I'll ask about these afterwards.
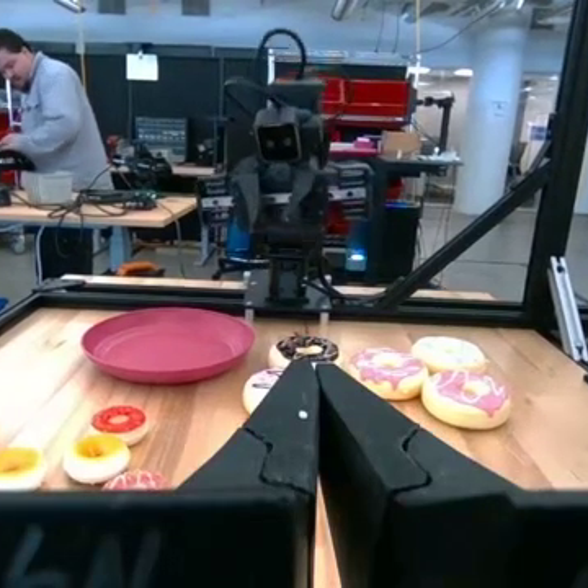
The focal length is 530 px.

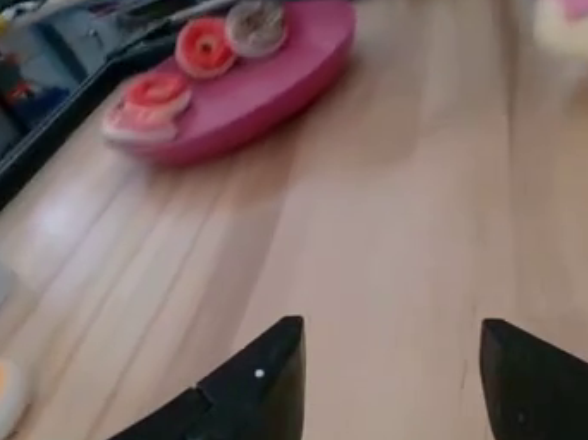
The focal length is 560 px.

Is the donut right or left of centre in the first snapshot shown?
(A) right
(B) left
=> A
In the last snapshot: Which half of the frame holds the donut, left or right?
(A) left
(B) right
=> A
